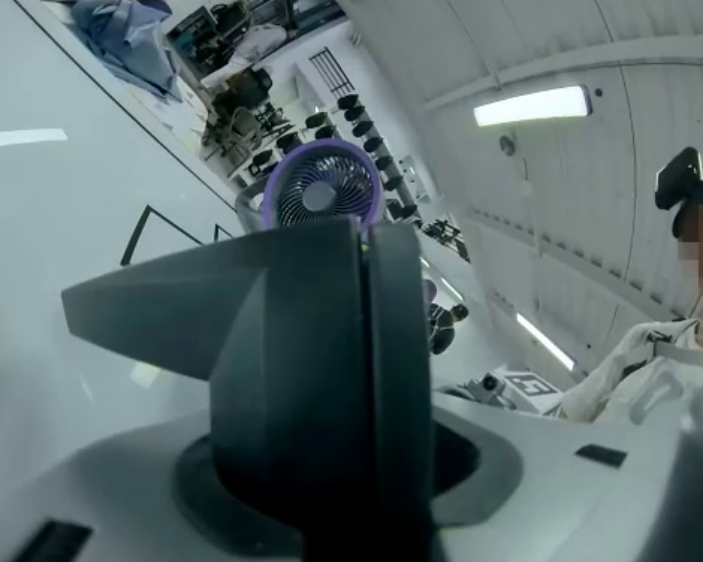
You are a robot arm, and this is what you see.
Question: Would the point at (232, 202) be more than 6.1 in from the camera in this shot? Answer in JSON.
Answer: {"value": true}

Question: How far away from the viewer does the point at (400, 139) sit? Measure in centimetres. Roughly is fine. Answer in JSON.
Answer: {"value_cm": 366}

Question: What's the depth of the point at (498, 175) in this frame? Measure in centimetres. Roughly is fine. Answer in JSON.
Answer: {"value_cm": 243}

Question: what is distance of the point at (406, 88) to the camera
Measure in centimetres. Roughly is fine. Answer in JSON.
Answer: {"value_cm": 298}

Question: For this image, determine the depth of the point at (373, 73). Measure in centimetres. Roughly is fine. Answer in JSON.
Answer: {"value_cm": 319}

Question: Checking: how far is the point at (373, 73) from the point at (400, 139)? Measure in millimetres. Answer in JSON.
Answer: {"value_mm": 1331}

